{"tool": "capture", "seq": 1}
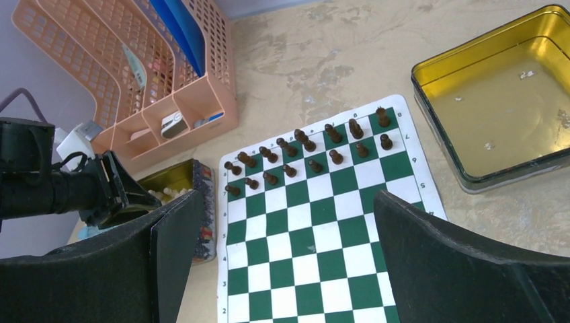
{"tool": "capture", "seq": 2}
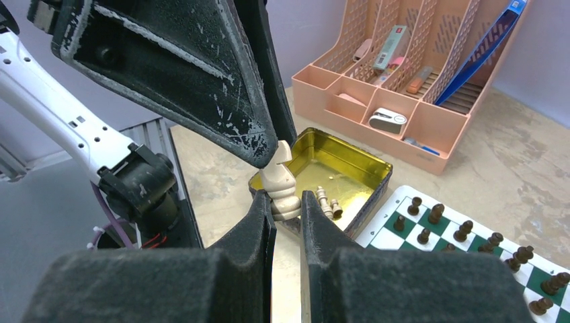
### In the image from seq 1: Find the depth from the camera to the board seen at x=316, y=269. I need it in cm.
around 38.8 cm

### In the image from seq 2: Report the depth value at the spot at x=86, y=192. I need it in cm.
around 54.5 cm

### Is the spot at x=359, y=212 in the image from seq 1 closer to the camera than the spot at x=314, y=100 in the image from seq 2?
yep

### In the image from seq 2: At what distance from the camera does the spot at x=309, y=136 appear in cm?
around 53.9 cm

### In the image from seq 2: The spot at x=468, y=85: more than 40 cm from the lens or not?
yep

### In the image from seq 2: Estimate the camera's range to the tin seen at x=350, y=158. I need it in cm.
around 51.5 cm

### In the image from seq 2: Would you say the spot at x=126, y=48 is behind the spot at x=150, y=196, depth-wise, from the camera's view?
nope

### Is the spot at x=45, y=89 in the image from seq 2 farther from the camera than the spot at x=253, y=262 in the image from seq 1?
nope

